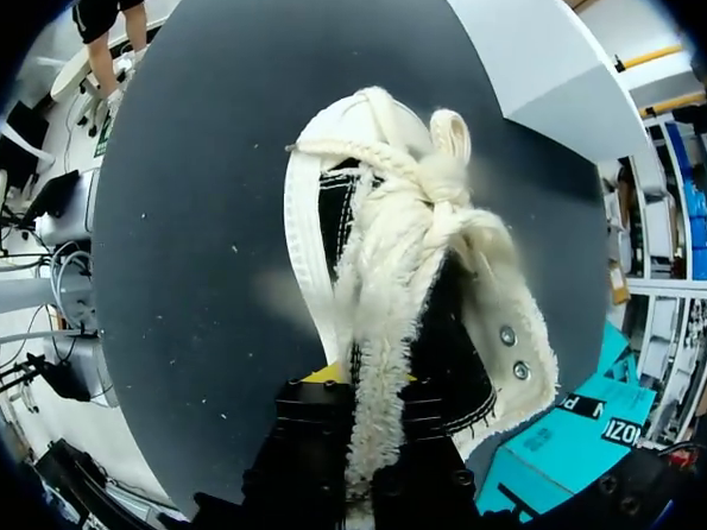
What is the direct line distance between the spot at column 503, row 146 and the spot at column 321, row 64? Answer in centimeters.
approximately 18.5cm
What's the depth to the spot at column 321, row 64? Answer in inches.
approximately 6.0in
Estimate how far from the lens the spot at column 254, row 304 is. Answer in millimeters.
approximately 144mm
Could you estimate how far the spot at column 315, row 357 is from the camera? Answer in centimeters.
approximately 15.3cm
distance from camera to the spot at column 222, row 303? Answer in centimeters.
approximately 13.9cm
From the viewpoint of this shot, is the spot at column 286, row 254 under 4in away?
no
